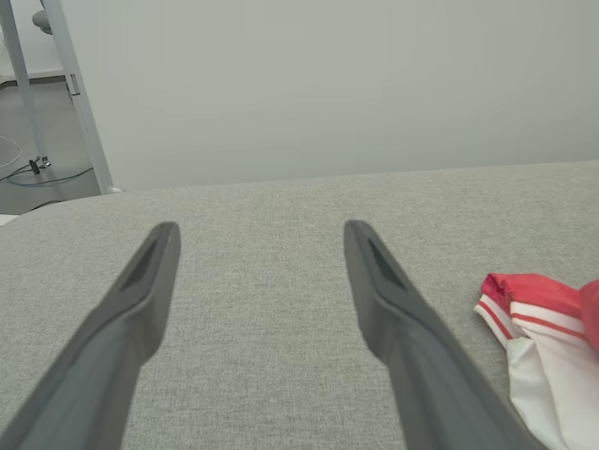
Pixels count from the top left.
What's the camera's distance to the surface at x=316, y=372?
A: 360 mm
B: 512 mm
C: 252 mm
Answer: C
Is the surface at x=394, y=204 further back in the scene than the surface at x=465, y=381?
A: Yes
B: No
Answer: A
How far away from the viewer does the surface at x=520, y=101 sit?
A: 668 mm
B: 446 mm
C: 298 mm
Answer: A
